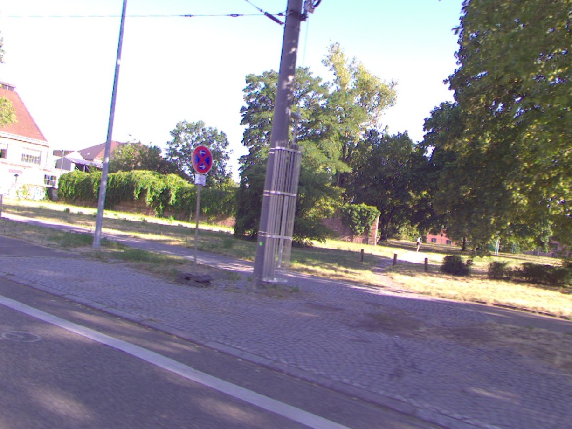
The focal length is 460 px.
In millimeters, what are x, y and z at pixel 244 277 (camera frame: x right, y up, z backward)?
(-1042, -1571, -11986)

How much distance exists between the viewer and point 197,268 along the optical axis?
12.7 metres

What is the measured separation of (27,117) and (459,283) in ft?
250

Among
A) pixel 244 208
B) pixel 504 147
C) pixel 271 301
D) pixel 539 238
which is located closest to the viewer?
pixel 271 301

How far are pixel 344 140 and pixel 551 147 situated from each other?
40.8 meters

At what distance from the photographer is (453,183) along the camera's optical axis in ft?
53.8

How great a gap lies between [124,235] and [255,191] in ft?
27.6

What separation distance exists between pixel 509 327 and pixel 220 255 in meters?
10.1

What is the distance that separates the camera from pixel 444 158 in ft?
151

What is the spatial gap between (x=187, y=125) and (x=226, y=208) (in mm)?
17051

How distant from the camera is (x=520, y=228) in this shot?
4446 centimetres

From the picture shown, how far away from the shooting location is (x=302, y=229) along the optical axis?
84.4ft

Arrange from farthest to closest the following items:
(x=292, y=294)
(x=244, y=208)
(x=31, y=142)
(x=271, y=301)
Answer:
(x=31, y=142), (x=244, y=208), (x=292, y=294), (x=271, y=301)

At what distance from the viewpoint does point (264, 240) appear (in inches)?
420

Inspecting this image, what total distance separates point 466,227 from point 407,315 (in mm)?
7803

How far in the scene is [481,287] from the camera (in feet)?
44.3

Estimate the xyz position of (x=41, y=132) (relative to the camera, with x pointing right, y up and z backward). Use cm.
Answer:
(-3620, 1169, -7259)

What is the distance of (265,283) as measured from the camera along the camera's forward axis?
10.5 m

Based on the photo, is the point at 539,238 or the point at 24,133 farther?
the point at 24,133

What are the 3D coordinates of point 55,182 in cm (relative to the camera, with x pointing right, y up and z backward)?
(-3201, 430, -6757)

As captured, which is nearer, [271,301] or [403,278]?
[271,301]

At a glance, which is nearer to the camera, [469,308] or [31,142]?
[469,308]

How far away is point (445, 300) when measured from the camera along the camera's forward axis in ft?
36.1
